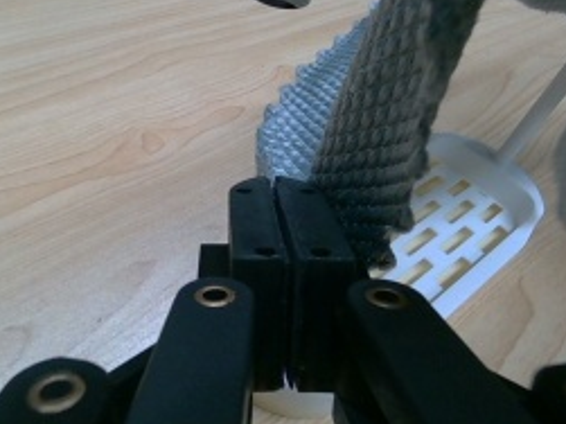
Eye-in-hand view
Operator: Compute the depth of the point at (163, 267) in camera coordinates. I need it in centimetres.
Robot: Looks like 19 cm.
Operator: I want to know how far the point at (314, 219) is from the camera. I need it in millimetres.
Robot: Depth: 96 mm.
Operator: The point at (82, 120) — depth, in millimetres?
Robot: Maybe 229 mm.
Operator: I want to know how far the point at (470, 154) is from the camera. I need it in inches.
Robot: Maybe 10 in.
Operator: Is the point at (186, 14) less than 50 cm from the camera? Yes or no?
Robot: Yes
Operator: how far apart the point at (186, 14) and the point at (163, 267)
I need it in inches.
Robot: Around 8 in, point to point.
